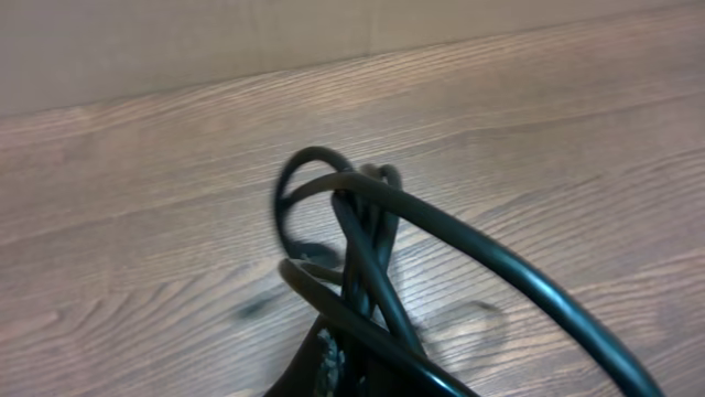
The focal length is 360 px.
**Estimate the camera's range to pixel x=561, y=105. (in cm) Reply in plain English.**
Pixel x=561, y=105 lies at roughly 49.4 centimetres from the camera.

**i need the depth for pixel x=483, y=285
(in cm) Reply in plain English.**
From the lens, pixel x=483, y=285 is about 38.6 centimetres away.

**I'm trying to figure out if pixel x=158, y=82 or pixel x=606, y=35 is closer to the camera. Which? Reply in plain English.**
From the camera's viewpoint, the closer of pixel x=158, y=82 and pixel x=606, y=35 is pixel x=158, y=82.

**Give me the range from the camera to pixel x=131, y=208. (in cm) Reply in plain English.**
The photo places pixel x=131, y=208 at a depth of 40.0 centimetres.

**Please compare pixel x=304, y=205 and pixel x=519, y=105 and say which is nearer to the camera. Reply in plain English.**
Between pixel x=304, y=205 and pixel x=519, y=105, the one that comes first in depth is pixel x=304, y=205.

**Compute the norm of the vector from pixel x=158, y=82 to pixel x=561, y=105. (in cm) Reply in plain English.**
Taking depth into account, pixel x=158, y=82 and pixel x=561, y=105 are 54.2 centimetres apart.

